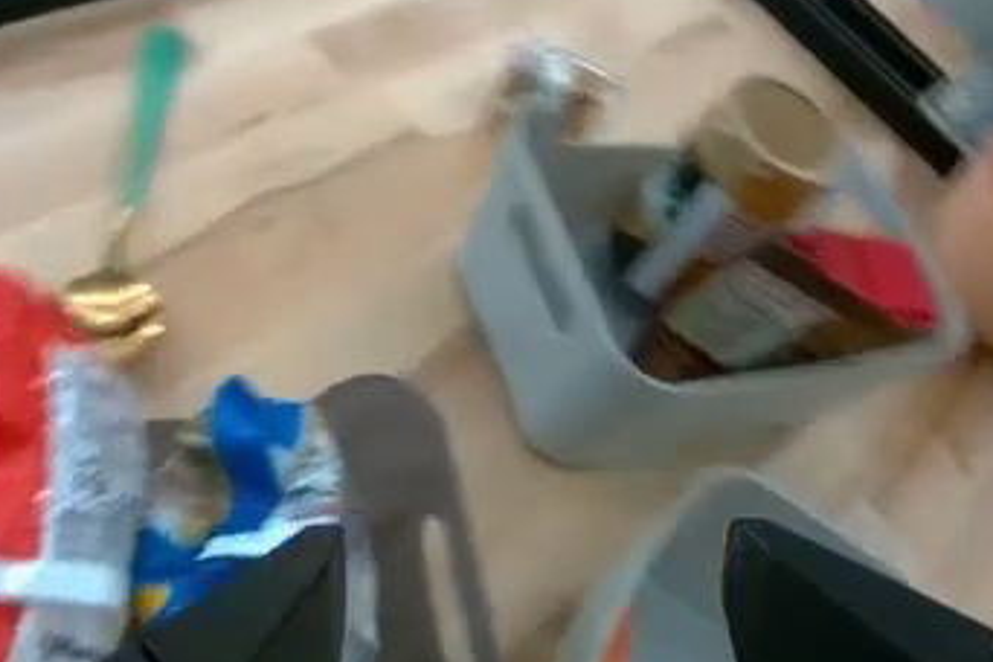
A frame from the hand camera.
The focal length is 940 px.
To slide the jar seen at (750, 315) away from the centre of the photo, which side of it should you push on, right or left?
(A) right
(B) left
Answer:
(B) left
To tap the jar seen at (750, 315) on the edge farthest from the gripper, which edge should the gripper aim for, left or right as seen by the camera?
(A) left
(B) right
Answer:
(B) right
